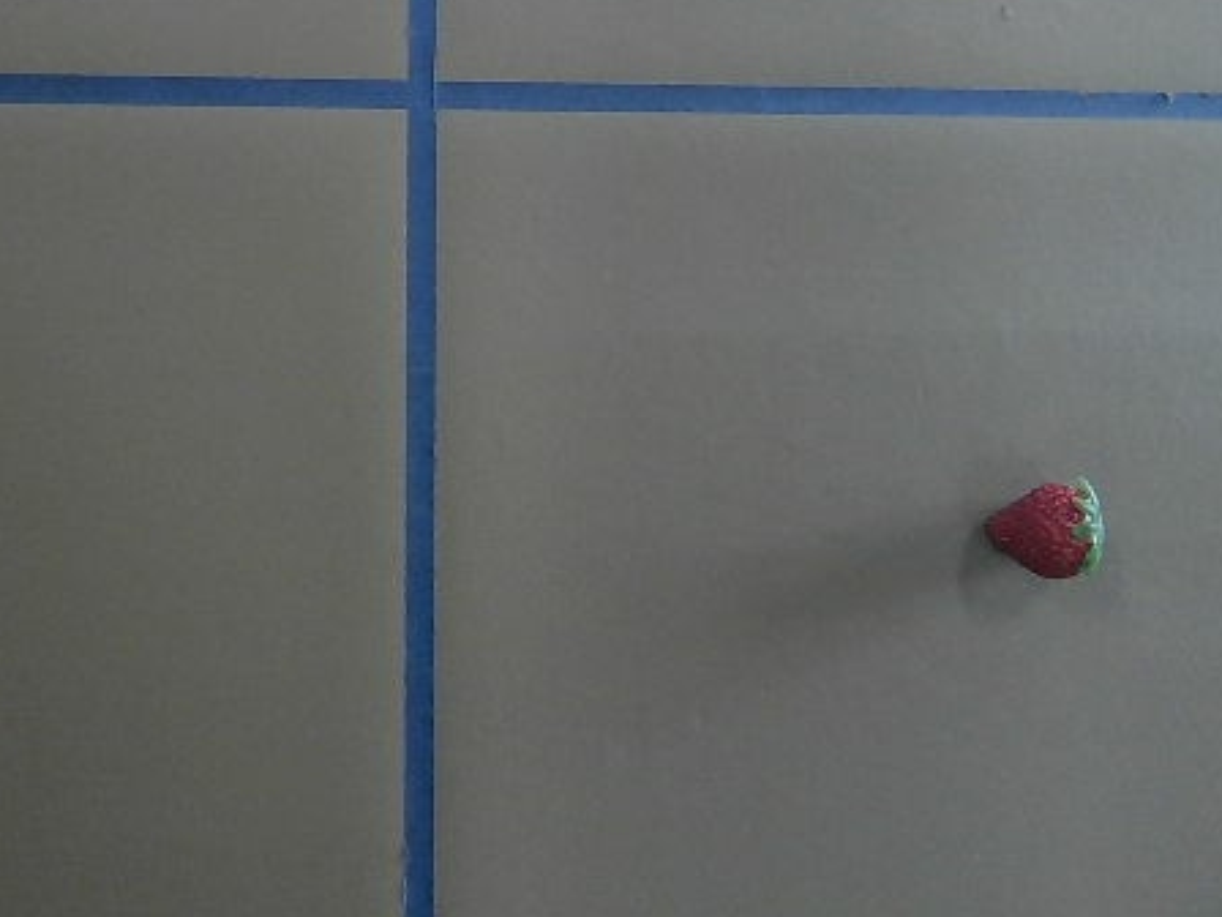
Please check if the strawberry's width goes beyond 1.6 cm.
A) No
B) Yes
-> B
